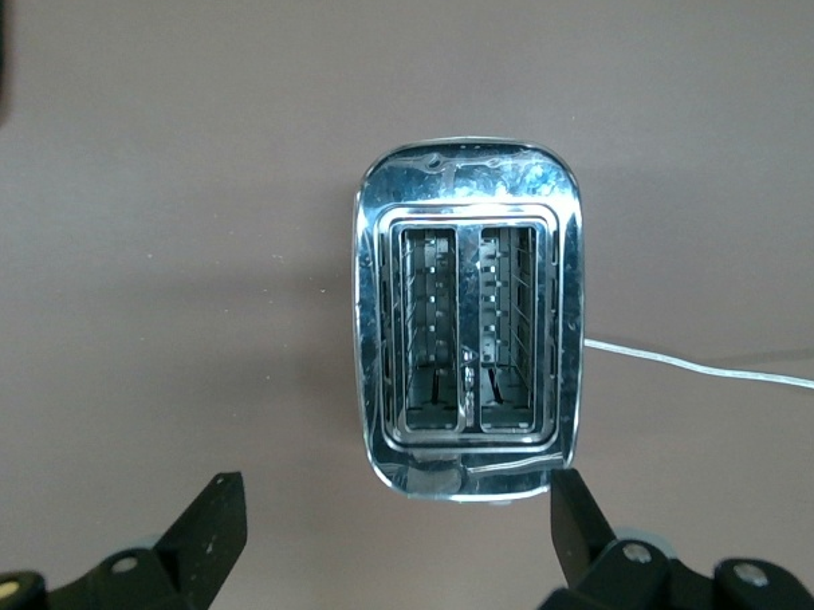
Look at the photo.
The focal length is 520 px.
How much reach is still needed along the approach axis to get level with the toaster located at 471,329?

7.1 in

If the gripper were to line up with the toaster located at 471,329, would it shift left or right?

right

